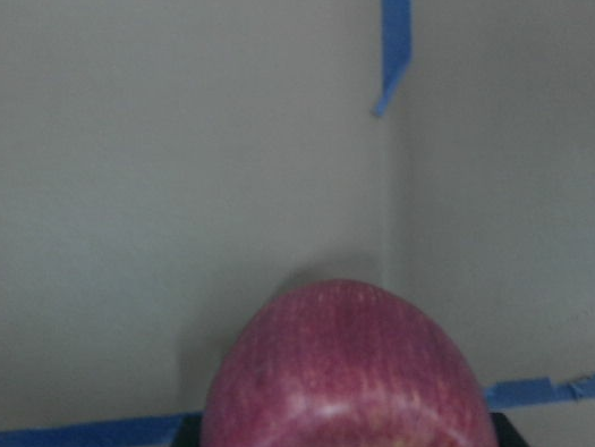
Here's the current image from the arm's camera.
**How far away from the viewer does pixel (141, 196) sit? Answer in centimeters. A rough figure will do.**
~16 centimeters

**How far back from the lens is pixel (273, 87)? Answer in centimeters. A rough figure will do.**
~17 centimeters

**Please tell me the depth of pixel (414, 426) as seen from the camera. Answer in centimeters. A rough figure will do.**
~11 centimeters

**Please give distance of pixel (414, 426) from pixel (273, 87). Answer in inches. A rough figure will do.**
~4 inches

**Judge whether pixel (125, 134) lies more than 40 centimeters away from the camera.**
No

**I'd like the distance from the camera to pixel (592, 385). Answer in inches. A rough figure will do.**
~7 inches

